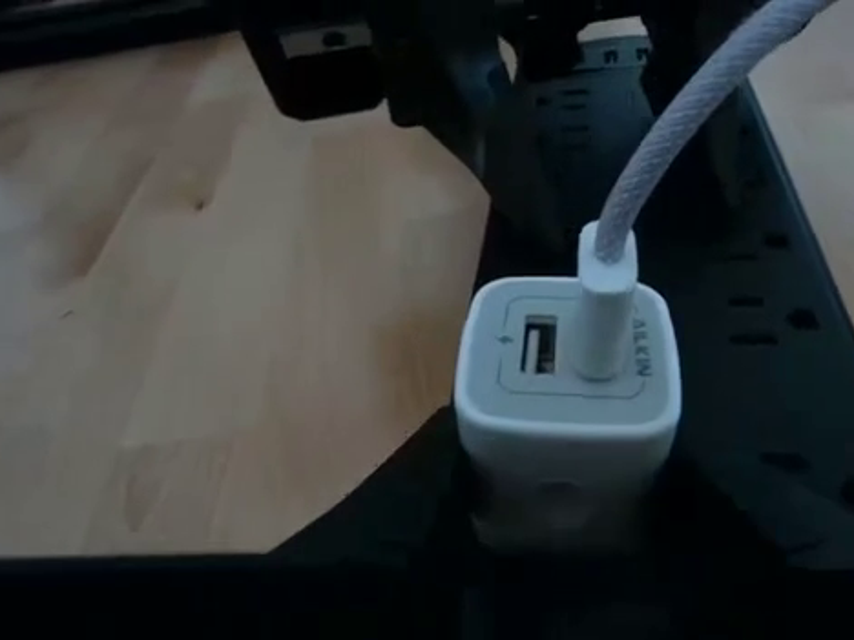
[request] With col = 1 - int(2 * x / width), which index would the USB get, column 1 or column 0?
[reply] column 0
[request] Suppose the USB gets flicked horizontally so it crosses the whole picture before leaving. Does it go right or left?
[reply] left
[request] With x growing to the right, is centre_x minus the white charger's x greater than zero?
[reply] no
